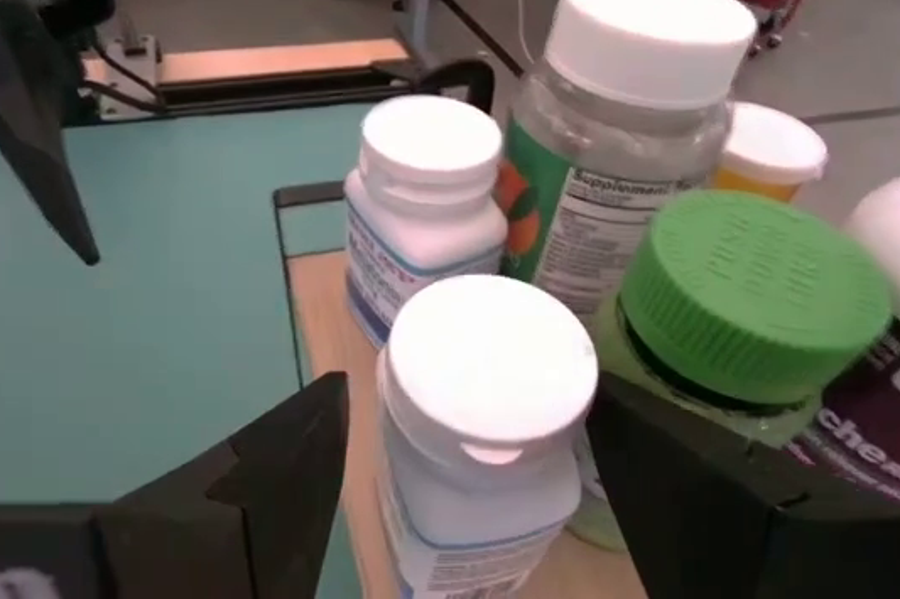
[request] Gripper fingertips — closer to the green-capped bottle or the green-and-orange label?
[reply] the green-capped bottle
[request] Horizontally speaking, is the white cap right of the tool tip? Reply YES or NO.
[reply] YES
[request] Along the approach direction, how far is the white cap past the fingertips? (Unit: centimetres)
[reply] approx. 10.1 centimeters
